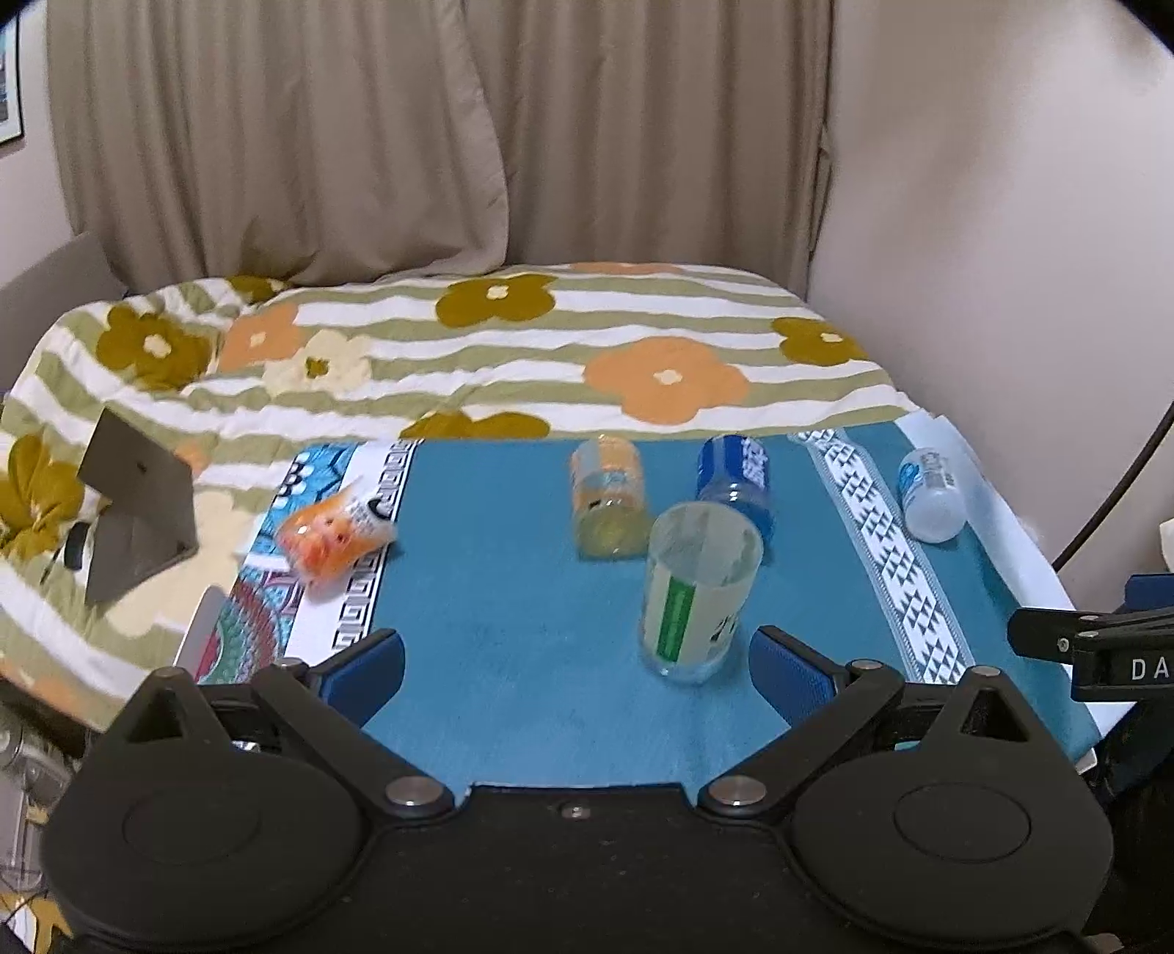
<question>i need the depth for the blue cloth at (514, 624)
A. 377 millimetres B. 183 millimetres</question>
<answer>A</answer>
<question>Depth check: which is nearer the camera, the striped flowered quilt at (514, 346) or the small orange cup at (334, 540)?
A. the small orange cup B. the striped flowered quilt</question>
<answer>A</answer>
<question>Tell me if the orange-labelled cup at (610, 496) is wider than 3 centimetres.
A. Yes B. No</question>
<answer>A</answer>
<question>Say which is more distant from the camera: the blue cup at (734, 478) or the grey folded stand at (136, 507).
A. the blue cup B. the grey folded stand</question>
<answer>B</answer>
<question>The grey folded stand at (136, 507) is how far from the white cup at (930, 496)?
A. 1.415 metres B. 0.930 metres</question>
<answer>B</answer>
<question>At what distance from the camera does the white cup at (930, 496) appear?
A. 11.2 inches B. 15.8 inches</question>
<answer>B</answer>
